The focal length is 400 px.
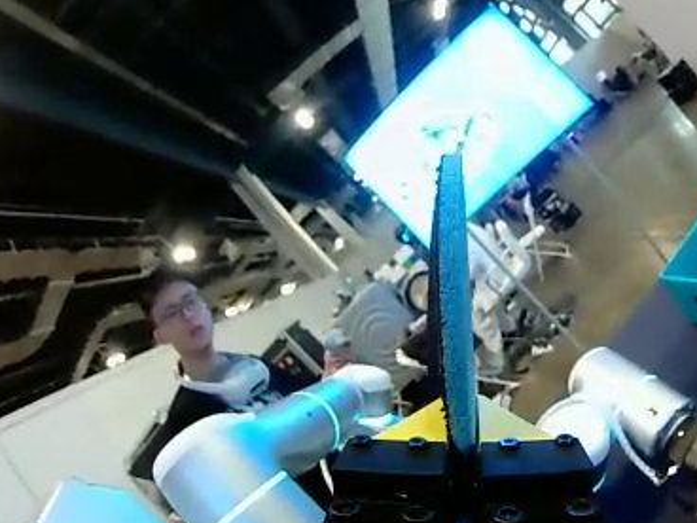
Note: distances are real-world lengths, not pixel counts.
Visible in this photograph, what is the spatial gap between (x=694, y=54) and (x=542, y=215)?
11.704ft

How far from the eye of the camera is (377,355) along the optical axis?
10.739 ft

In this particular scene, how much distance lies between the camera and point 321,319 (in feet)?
20.536

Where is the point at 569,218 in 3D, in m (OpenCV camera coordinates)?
(2.638, -0.523, 4.269)

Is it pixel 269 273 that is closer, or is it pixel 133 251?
pixel 133 251

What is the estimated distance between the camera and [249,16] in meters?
4.415

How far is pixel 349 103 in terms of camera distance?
6703mm

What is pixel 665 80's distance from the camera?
3908 millimetres

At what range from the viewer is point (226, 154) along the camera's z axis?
5.846m

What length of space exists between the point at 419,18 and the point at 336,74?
1740mm

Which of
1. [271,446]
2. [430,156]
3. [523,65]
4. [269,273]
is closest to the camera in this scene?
[271,446]

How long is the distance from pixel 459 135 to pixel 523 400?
6.120ft

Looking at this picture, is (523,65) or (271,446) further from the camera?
(523,65)

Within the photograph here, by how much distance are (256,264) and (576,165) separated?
571.4cm

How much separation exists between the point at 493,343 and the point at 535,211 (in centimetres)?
231.3

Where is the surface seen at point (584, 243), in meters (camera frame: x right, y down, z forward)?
(2.461, -0.187, 3.672)

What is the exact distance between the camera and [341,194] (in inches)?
283.40

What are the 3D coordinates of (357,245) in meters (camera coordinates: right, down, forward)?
(0.144, -0.274, 6.873)

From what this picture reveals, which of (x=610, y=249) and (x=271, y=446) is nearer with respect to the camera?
(x=271, y=446)

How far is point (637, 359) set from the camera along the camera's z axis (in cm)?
67.0

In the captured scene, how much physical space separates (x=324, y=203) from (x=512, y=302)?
459.7 centimetres

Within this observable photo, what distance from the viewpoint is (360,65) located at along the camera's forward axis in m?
6.090

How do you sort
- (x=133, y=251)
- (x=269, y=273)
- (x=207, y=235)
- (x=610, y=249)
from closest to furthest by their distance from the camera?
(x=610, y=249), (x=133, y=251), (x=207, y=235), (x=269, y=273)
